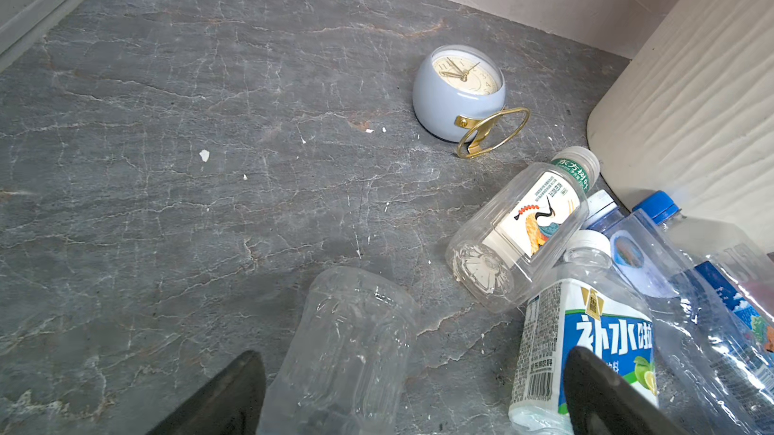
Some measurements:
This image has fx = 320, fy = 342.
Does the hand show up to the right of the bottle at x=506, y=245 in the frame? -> No.
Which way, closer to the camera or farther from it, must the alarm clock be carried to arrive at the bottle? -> Closer.
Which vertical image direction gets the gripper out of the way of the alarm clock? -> Down.
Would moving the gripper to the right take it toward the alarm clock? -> Yes.
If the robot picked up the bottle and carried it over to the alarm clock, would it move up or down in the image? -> Up.
